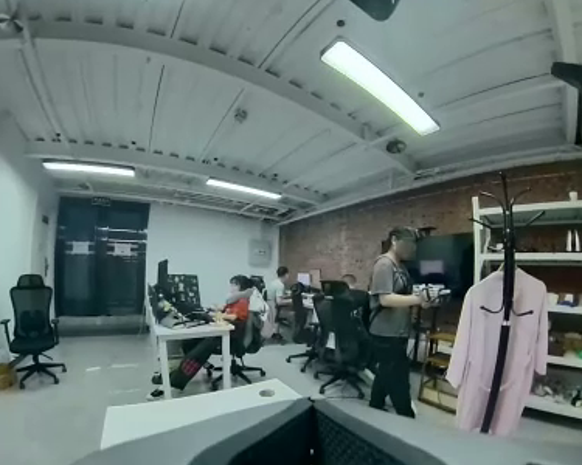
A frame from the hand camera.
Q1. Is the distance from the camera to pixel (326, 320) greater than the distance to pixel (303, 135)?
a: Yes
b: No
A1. b

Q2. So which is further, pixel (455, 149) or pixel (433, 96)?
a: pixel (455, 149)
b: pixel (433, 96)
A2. a

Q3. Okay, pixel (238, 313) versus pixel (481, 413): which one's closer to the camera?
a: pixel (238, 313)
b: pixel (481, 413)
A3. b

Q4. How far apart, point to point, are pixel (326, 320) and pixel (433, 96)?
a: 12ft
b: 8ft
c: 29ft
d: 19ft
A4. b

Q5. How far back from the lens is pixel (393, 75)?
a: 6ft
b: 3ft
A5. a

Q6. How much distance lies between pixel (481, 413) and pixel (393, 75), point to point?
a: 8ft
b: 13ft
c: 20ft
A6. a

